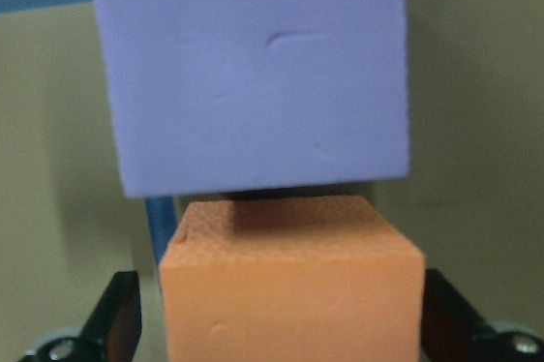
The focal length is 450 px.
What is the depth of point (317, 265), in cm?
9.9
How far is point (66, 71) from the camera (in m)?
0.152
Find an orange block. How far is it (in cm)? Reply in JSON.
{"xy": [294, 293], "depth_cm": 10.0}
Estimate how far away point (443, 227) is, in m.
0.158
